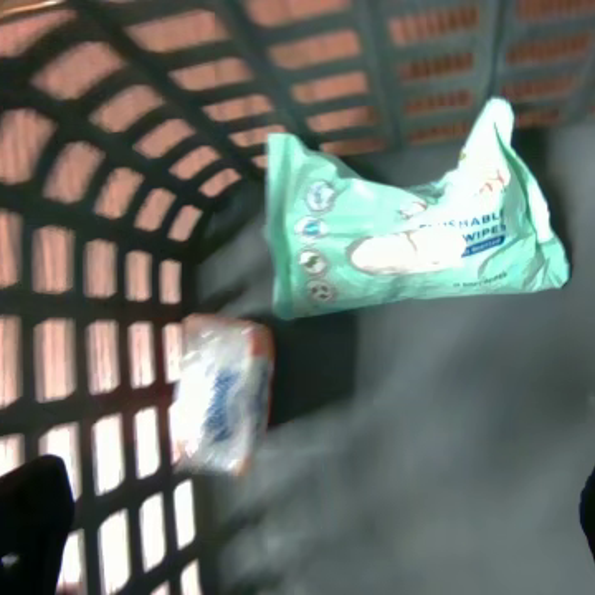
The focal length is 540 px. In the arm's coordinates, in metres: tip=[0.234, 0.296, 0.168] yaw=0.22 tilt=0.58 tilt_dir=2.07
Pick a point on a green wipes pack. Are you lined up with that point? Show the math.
Green wipes pack: at (374, 242)
Spot straight below the gripper: (382, 404)
Gap right in the image ≈ 0.000 m
Gap up in the image ≈ 0.068 m
Image right, in the arm's axes = (cos(yaw), sin(yaw)) = (cos(0.22), sin(0.22)) = (0.976, 0.218)
Image up, in the arm's axes = (-sin(yaw), cos(yaw)) = (-0.218, 0.976)
Move = gap right × image right + gap up × image up = 0.000 × (0.976, 0.218) + 0.068 × (-0.218, 0.976) = (-0.015, 0.066) m
Goal = tip + move = (0.234, 0.296) + (-0.015, 0.066) = (0.219, 0.362) m
Length of the move = √((-0.015)² + 0.066²) = 0.068 m
Lined up (within 0.02 m)? 0.068 ≥ 0.02, so no
